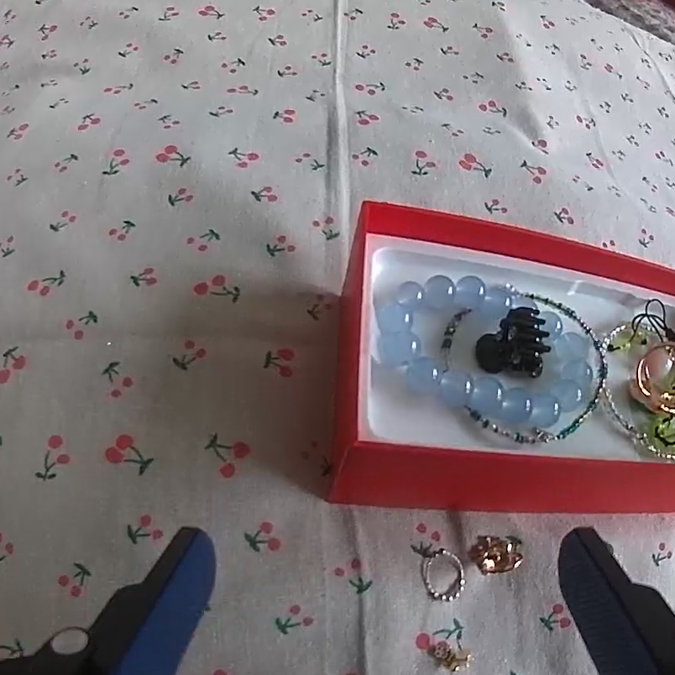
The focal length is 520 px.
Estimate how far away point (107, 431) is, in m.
0.163
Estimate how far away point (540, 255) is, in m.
0.190
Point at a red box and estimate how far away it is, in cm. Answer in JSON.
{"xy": [541, 479], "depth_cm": 15.4}
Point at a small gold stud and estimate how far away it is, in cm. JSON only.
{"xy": [450, 656], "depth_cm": 16.4}
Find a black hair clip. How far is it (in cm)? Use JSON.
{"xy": [511, 347], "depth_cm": 16.6}
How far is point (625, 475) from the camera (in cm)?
15.4
